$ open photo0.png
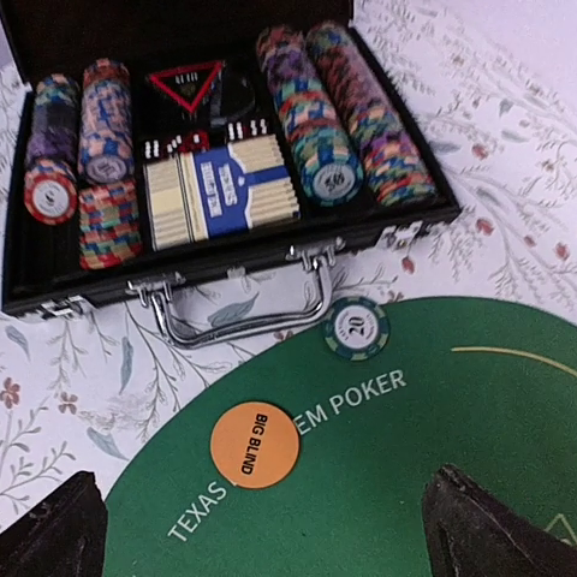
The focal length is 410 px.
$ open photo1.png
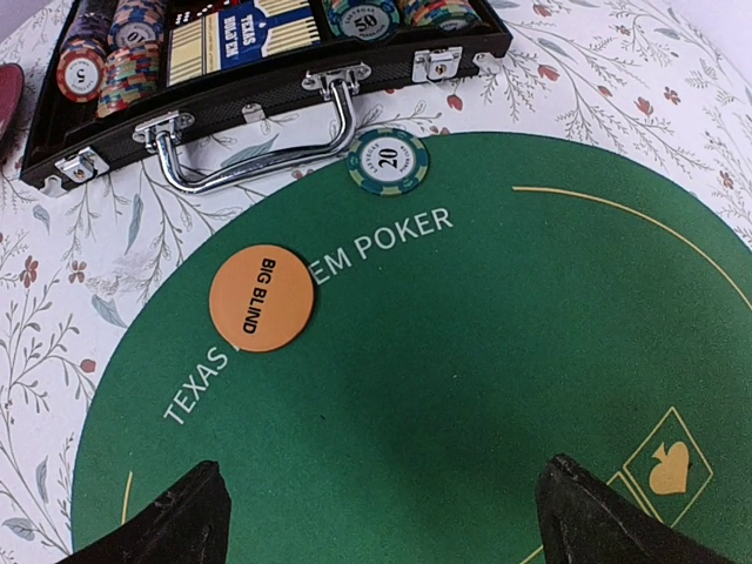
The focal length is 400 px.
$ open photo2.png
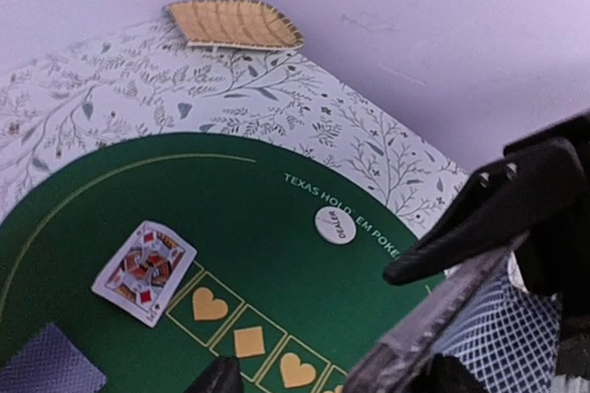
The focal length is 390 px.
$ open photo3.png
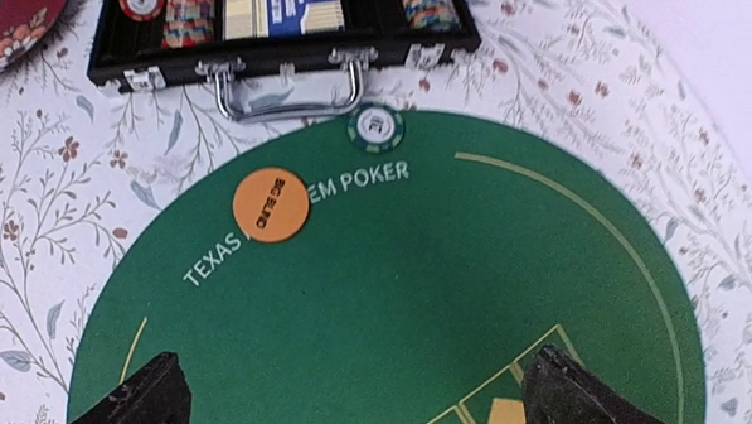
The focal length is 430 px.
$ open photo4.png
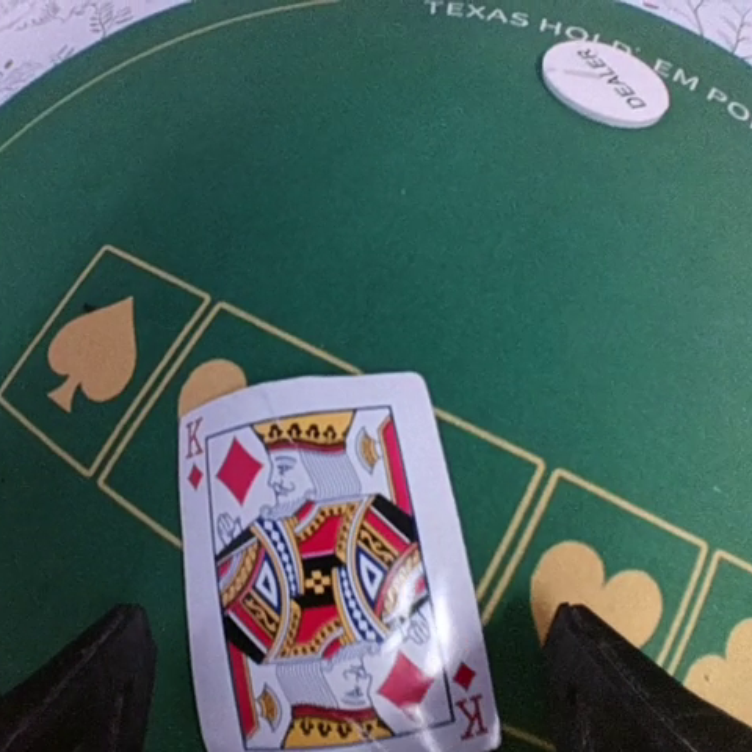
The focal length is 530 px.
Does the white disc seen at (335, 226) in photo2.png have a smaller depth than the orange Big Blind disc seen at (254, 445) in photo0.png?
no
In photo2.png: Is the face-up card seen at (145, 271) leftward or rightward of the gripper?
left
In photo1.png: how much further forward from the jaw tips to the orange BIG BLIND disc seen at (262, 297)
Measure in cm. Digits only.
9.0
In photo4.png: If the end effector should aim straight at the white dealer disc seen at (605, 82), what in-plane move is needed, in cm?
right 8.8, up 11.1
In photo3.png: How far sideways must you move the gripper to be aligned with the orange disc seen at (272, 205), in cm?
left 5.0
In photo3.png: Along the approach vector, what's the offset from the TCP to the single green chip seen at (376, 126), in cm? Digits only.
21.9
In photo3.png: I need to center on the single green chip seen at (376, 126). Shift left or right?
right
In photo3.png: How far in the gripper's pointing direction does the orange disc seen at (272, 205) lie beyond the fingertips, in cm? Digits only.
17.0
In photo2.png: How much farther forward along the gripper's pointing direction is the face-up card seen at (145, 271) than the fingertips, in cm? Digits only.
16.8
